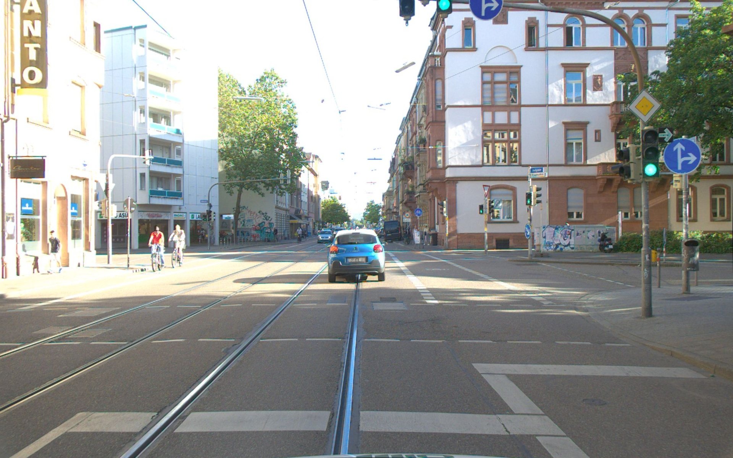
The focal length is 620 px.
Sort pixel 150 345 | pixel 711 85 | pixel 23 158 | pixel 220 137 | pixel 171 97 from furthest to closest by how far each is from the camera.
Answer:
pixel 220 137 → pixel 171 97 → pixel 711 85 → pixel 23 158 → pixel 150 345

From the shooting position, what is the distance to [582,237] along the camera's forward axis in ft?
129

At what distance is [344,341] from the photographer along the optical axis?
8505mm

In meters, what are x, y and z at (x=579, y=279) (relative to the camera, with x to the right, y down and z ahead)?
(6.40, 1.59, 19.05)

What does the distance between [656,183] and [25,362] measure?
142 ft

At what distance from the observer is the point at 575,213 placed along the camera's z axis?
47108 millimetres

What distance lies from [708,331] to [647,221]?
1481 inches

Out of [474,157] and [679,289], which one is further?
[474,157]

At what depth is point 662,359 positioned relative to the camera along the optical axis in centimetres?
771

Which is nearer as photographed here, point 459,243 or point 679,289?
point 679,289

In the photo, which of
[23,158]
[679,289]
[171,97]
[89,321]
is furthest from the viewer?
[171,97]

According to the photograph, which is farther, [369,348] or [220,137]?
[220,137]

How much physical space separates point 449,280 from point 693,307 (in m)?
7.87

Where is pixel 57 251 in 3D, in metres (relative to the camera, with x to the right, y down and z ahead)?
(-10.97, 0.87, 21.48)

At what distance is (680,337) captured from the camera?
884 centimetres

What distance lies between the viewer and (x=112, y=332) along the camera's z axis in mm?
9635

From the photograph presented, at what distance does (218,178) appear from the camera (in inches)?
2528

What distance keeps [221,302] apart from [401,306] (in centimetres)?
406

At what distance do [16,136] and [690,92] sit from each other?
32272mm

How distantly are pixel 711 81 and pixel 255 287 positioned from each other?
2680cm

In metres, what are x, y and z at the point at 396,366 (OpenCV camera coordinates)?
(0.28, 1.54, 7.02)

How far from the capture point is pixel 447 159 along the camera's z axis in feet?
145

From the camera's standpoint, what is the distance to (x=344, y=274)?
1792 centimetres
